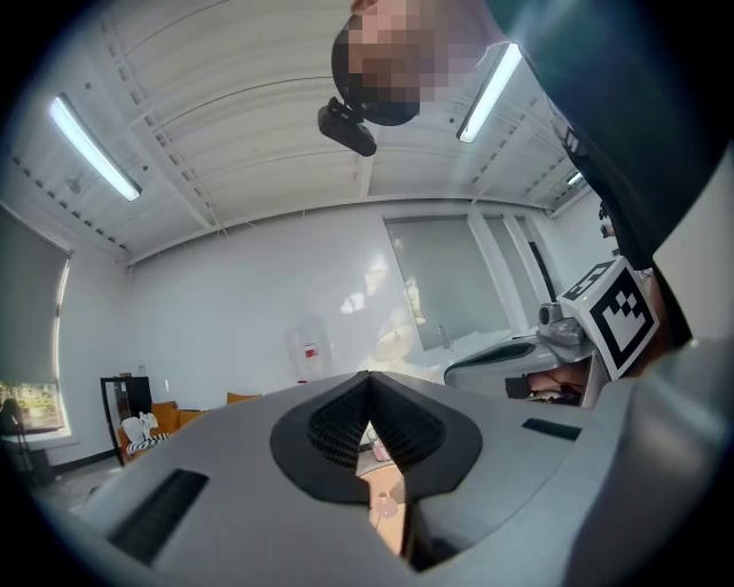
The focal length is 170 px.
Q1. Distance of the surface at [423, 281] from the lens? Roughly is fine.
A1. The depth is 226 centimetres.

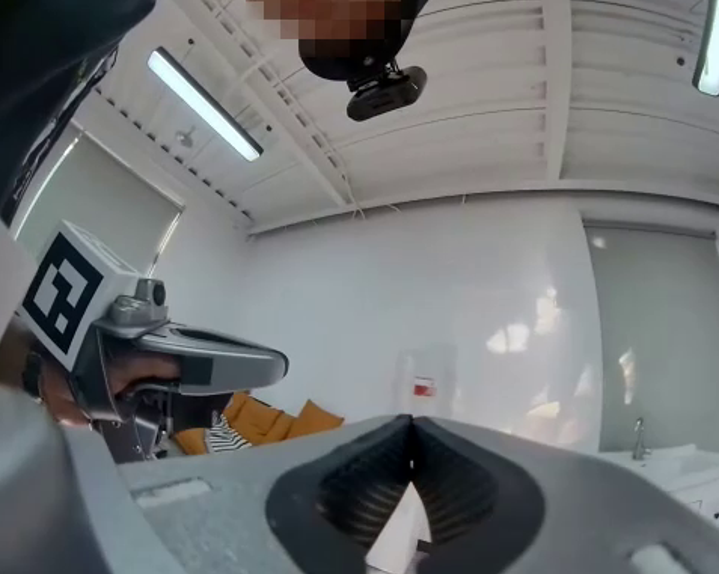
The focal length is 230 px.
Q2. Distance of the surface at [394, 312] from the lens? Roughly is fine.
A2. The depth is 182 centimetres.

